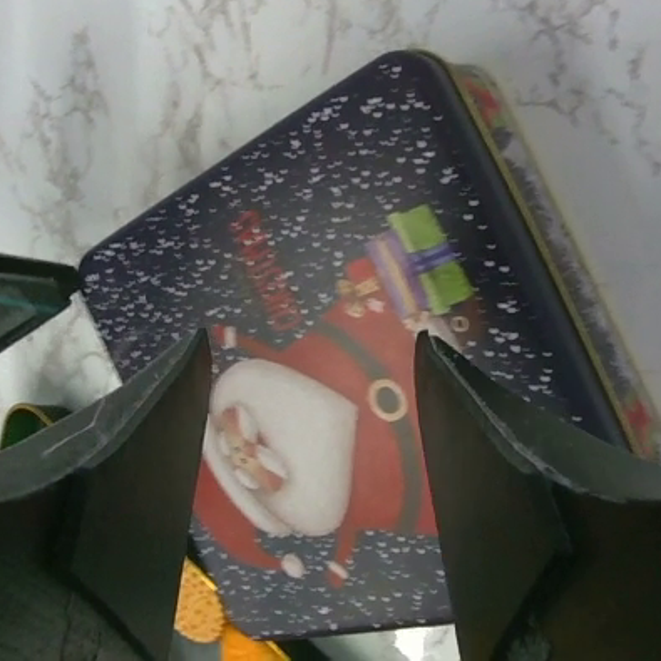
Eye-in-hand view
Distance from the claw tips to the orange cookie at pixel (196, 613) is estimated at 26 centimeters.
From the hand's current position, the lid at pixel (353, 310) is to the right.
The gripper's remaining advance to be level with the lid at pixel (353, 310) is 4 centimeters.
